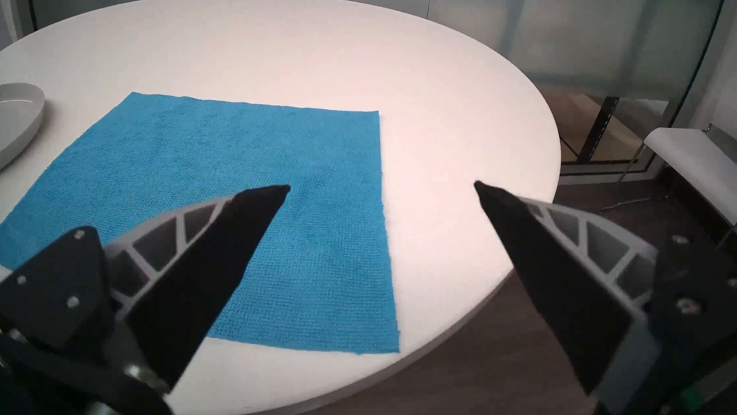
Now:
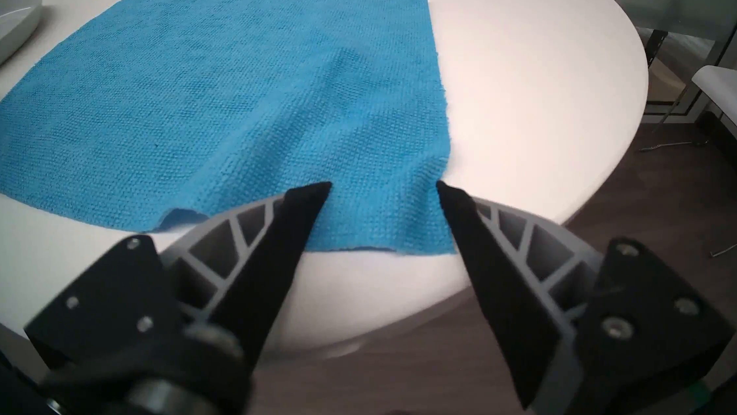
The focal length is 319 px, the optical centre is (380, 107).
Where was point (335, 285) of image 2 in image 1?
[291, 367]
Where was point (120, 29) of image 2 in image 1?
[120, 140]
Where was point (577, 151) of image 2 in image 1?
[477, 261]
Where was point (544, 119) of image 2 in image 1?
[456, 233]
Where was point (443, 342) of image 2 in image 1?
[412, 406]
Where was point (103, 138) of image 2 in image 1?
hidden
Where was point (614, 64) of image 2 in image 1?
[526, 174]
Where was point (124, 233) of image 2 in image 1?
hidden
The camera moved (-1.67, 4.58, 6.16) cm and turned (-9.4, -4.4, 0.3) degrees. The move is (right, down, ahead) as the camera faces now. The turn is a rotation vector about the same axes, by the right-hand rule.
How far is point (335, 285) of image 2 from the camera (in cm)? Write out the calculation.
In image 1: (291, 367)
Lens distortion: too large to triangulate
Estimated depth ≈ 9.7 cm
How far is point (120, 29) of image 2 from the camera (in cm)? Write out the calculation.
In image 1: (120, 140)
Lens distortion: too large to triangulate
Estimated depth ≈ 21.5 cm
